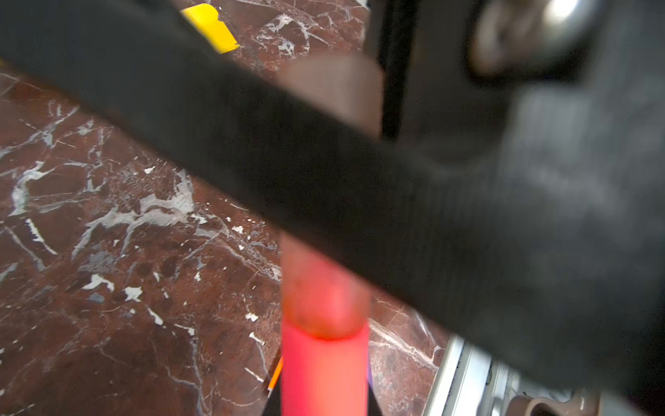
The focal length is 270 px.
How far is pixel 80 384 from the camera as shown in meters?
0.15

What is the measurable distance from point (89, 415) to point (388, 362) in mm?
199

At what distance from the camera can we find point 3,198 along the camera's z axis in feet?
0.58

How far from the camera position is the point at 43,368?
150mm

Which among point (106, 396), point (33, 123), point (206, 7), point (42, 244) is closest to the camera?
point (106, 396)

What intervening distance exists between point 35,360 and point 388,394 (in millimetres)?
206

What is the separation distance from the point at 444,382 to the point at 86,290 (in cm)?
27.8

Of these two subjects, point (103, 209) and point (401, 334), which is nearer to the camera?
point (103, 209)

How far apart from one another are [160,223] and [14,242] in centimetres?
8.3

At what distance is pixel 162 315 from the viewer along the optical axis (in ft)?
0.60

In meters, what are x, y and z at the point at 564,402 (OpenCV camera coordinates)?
(0.182, 0.143, 0.218)

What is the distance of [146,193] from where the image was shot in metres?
0.21

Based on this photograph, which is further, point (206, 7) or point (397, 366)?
point (206, 7)

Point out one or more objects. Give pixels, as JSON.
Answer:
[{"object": "held pen", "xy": [324, 392]}, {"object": "pen cap", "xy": [323, 296]}]

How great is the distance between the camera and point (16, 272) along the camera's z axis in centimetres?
16.4

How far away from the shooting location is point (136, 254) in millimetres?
192

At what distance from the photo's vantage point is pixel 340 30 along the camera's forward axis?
42.3cm

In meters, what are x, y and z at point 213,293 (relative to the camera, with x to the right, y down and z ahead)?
(-0.089, 0.060, 0.199)
